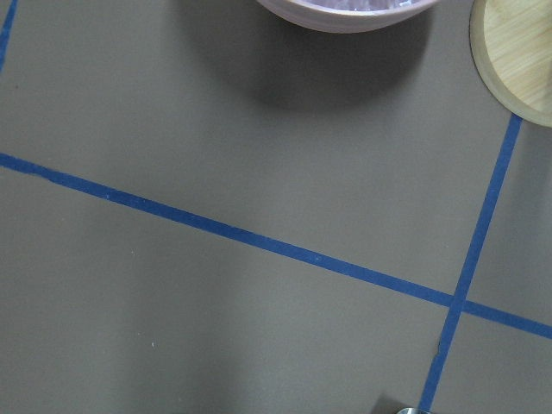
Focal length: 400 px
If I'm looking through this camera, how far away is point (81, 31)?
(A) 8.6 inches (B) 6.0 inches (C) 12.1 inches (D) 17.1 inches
C
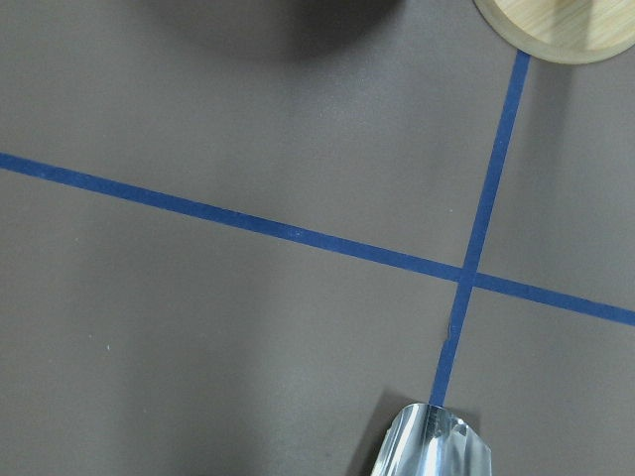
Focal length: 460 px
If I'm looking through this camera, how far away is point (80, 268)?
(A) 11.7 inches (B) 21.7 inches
A
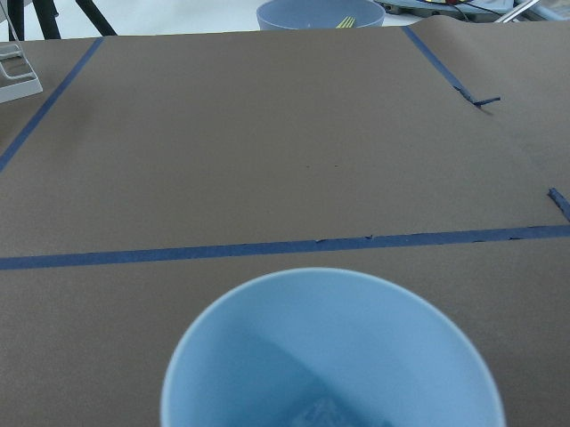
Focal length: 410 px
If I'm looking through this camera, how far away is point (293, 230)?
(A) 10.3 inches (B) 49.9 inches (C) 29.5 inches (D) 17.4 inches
A
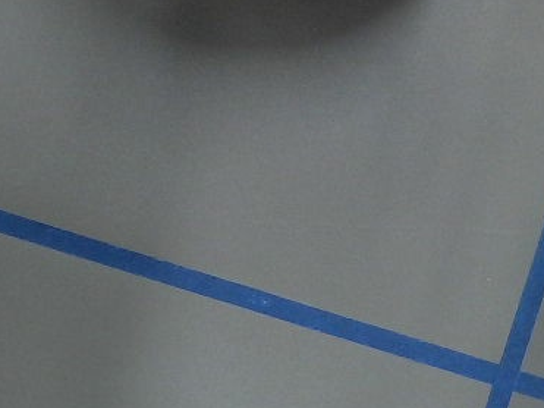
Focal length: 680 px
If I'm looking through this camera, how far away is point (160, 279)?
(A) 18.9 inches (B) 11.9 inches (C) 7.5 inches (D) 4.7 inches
B
